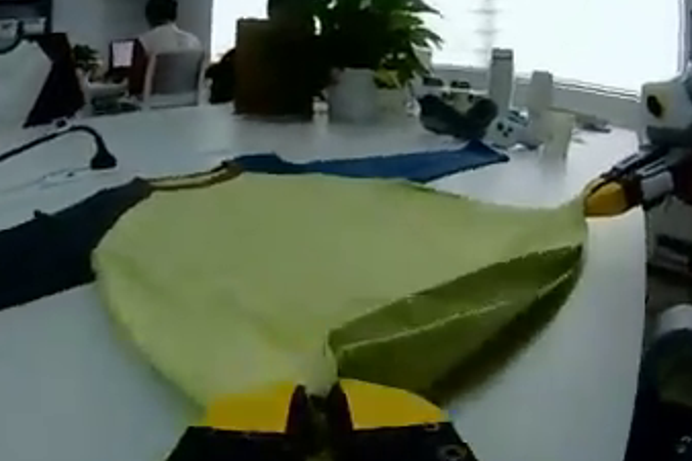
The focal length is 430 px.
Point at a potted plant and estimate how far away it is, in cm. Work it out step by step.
Pixel: (375, 31)
Endpoints: (322, 54), (436, 36)
Apparent size = √((436 − 322)² + (54 − 36)²) = 115 px
Real size ≈ 27.7 cm
Depth = focal length × real size ÷ apparent size = 430 × 27.7 ÷ 115 = 103.6 cm
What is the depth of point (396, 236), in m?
0.342
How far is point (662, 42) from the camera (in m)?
1.638
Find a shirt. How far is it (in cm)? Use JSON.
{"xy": [166, 37], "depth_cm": 247.8}
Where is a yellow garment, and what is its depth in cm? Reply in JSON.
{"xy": [252, 279], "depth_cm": 26.5}
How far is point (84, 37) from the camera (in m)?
4.296
